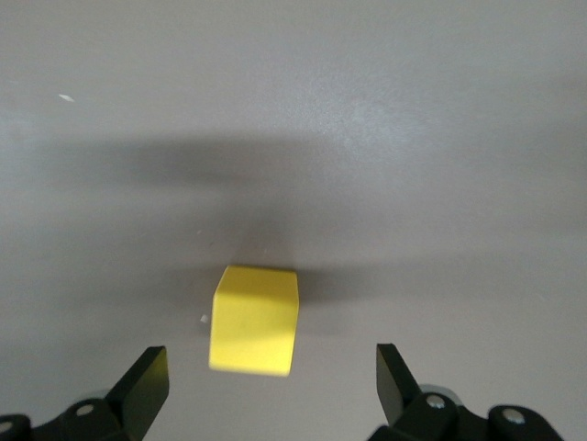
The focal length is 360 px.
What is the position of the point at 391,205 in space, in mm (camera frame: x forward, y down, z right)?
(247, -12, 66)

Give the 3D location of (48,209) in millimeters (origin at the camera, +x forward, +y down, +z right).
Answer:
(242, -9, -170)

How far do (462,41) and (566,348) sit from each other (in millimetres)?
243

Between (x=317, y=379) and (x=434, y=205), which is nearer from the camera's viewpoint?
(x=434, y=205)

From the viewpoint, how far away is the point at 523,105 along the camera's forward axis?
0.769 feet

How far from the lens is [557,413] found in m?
0.29

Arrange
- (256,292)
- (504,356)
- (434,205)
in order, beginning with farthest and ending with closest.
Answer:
(504,356)
(434,205)
(256,292)

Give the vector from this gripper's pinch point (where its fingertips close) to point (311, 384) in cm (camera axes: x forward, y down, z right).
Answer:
(11.2, 6.7, 2.3)

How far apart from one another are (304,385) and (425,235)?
0.15 m

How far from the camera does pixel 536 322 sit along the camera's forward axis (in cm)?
26.9

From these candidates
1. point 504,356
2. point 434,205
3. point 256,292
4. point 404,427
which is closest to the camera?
point 404,427

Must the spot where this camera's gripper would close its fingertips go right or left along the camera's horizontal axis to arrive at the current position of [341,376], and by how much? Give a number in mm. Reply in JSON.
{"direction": "right", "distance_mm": 46}

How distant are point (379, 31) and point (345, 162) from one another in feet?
0.28

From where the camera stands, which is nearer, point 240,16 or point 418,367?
point 240,16

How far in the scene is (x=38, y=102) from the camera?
0.23 meters

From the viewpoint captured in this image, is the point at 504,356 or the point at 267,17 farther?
the point at 504,356

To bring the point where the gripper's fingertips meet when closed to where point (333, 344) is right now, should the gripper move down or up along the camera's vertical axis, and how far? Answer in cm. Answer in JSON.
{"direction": "down", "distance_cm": 3.3}

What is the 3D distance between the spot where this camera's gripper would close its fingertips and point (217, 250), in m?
0.11

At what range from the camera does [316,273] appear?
10.11 inches

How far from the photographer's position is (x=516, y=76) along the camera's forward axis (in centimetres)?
23.0

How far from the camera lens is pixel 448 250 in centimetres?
25.5

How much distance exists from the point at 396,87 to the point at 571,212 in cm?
15.6

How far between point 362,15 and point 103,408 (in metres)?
0.24

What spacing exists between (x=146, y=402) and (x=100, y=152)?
173 millimetres

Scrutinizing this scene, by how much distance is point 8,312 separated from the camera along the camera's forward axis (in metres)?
0.26

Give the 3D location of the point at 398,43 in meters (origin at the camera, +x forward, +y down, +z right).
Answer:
(0.224, -0.113, 0.065)

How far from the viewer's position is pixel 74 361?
0.27 m
